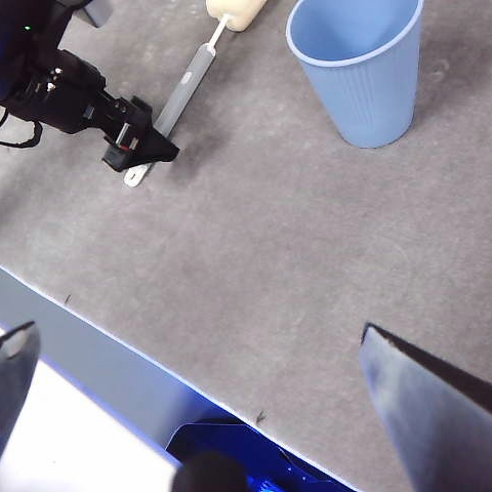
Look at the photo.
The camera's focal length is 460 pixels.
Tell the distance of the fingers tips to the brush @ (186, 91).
38.3 cm
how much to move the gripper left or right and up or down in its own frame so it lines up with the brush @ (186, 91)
left 1.6 cm / up 4.7 cm
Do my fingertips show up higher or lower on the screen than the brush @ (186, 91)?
lower
